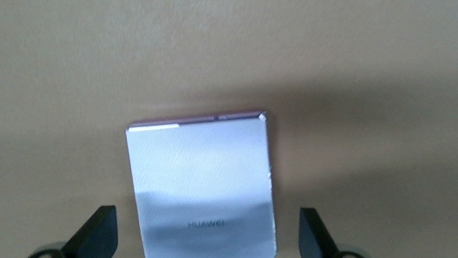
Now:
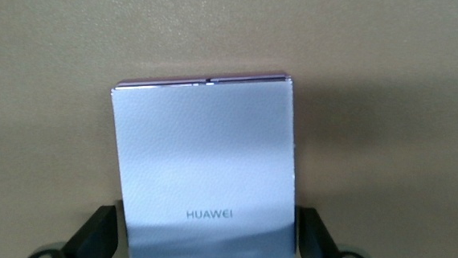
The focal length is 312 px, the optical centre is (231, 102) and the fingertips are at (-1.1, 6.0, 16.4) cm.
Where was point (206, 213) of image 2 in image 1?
[203, 223]
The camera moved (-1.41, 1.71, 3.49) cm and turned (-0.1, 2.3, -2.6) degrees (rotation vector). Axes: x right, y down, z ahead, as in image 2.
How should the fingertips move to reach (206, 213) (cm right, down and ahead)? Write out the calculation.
Match in image 1: (203, 223)
Lens distortion: small
Without the rotation = (203, 223) rotated by (0.1, -2.3, 2.6) degrees = (185, 221)
Shift in x = 185 − 206 = -21 px
Pixels from centre = 185 − 231 = -46 px
Depth = (focal length × move right − pixels from centre × move ahead) ÷ shift = (312 × (-1.41) − (-46) × 3.49) ÷ (-21) = (-439.92 − (-160.54)) ÷ (-21) = -279.38 ÷ (-21) = 13.3 cm
Right of the camera = (x − centre x) × depth ÷ focal length = (206 − 231) × 13.3 ÷ 312 = -1.1 cm
Down from the camera = (y − centre y) × depth ÷ focal length = (213 − 102) × 13.3 ÷ 312 = 4.7 cm
Offset = (right, down, depth) − fingertips = (-1.1, 4.7, 13.3) − (-1.1, 6.0, 16.4) = (0.0, -1.3, -3.1) cm
Between the fingers? maybe
